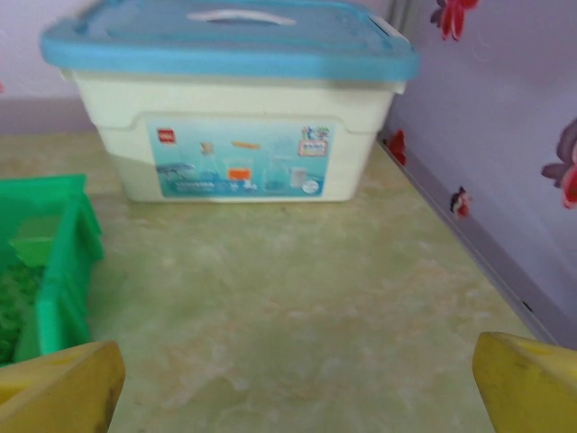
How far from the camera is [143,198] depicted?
15.65 inches

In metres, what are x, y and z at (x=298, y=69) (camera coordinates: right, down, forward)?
(0.007, -0.124, 0.293)

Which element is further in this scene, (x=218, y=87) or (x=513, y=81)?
(x=513, y=81)

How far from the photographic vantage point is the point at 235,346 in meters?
0.288

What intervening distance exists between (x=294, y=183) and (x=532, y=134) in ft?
0.856

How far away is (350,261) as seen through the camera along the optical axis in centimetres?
36.9

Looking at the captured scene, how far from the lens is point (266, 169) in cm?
38.2

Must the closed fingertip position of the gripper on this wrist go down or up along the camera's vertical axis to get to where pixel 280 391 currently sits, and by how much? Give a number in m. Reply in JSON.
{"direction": "down", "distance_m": 0.095}

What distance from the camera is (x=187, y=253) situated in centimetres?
35.8

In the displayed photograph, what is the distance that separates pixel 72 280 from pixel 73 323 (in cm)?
3.0

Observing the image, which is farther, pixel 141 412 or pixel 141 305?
pixel 141 305

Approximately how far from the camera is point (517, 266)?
16.10 inches

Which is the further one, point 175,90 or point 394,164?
point 394,164

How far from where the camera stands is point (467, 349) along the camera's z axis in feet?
0.992

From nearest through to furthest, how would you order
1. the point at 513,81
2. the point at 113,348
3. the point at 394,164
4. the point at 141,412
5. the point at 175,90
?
the point at 113,348 < the point at 141,412 < the point at 175,90 < the point at 513,81 < the point at 394,164

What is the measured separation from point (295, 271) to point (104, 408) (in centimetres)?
27.1

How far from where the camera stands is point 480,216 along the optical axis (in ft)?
1.490

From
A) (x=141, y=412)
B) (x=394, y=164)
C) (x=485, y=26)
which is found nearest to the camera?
(x=141, y=412)

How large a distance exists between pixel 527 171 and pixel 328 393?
31.8cm

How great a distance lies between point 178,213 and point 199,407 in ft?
0.709

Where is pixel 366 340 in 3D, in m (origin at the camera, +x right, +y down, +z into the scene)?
(0.065, 0.106, 0.302)

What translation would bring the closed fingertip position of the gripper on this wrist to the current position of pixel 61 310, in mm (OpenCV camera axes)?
(-153, 25, 137)

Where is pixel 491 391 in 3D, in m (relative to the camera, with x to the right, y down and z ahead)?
(0.050, 0.043, 0.086)

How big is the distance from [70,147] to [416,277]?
1.576ft

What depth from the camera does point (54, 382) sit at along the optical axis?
0.229 ft

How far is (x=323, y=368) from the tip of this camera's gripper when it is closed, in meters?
0.207

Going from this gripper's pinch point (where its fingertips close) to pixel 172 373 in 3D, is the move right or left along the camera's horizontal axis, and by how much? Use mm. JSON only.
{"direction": "left", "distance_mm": 92}
